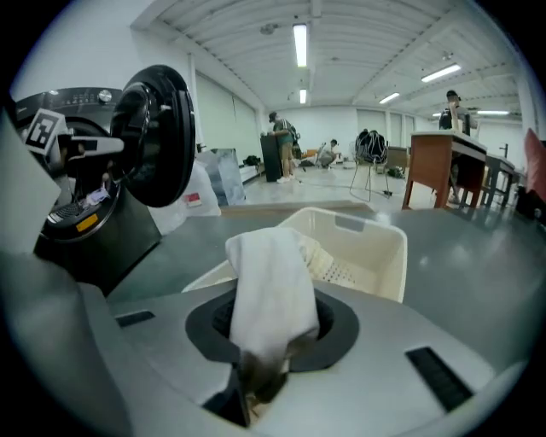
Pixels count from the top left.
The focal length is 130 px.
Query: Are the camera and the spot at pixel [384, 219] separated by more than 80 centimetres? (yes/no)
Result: no
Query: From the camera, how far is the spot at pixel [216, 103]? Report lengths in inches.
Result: 87.3
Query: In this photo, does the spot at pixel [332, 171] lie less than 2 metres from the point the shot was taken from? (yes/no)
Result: no
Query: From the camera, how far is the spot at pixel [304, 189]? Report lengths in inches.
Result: 88.2
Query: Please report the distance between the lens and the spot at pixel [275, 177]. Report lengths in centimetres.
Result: 298.2
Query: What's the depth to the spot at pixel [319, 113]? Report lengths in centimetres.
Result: 464.6
